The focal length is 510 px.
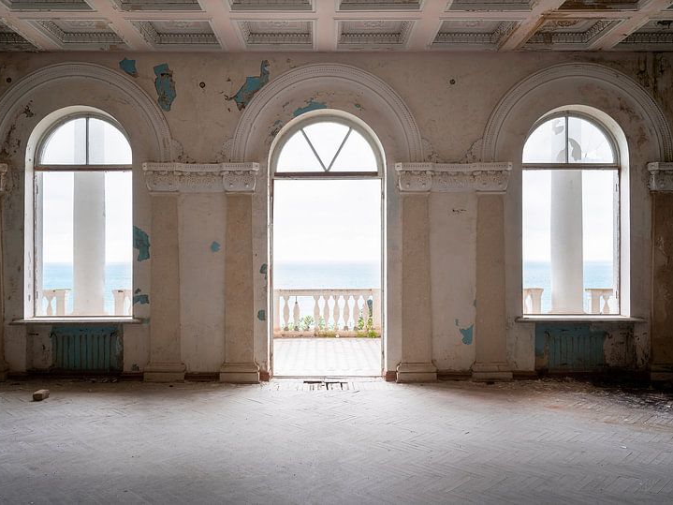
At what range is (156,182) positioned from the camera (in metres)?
6.98

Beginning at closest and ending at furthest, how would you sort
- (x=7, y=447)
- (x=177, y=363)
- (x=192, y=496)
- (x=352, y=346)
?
(x=192, y=496) < (x=7, y=447) < (x=177, y=363) < (x=352, y=346)

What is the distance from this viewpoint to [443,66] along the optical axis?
7185mm

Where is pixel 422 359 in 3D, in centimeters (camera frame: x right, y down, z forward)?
(118, 147, 708)

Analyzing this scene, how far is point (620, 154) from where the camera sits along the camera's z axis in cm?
744

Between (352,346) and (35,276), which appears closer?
(35,276)

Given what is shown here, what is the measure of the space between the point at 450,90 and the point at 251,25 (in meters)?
2.83

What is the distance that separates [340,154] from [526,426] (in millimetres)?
4324

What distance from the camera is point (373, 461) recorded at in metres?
4.44

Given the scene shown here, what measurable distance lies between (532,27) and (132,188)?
567cm

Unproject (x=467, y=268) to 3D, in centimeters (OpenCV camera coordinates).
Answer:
(181, 22, 714)

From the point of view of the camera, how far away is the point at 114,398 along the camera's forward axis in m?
6.21

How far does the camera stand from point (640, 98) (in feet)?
23.6

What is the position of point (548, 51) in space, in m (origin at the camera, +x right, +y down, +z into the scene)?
(2.93, -2.79, 7.17)

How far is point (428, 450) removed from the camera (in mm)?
4696

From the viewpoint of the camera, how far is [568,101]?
23.6 feet

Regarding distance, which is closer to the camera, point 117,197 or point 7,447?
point 7,447

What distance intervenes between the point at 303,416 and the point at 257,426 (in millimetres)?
579

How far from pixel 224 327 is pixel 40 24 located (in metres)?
4.46

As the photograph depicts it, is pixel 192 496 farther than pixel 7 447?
No

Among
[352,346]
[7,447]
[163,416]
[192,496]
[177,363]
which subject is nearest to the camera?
[192,496]

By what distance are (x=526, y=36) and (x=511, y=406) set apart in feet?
15.3

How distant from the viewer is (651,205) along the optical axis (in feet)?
23.7
